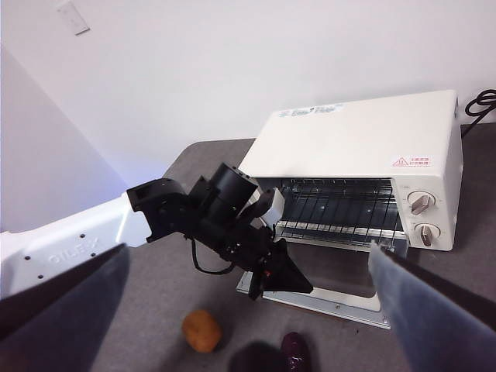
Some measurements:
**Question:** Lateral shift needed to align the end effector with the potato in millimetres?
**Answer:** 11 mm to the left

